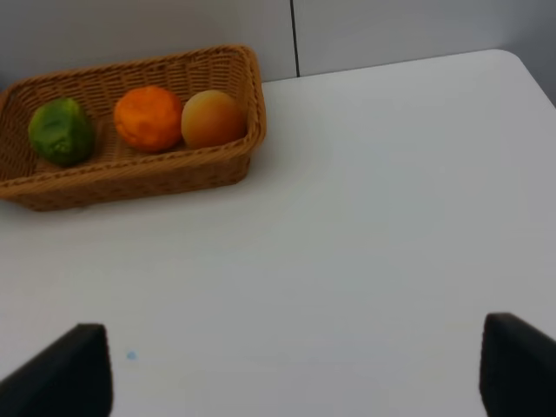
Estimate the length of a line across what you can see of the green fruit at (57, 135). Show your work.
Physical span ≈ 6.3 cm
Edges: (34, 149), (88, 118)
Span in the image = √((88 - 34)² + (149 - 118)²) = 62 px
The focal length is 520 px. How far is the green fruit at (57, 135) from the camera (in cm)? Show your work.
Distance = focal length × physical span / span in the image = 520 × 6.3 / 62 = 52.8 cm
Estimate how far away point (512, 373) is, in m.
0.104
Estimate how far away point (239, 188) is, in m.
0.554
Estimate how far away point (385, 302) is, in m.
0.437
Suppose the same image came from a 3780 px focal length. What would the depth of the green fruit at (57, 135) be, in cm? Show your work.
Distance = focal length × physical span / span in the image = 3780 × 6.3 / 62 = 384.1 cm
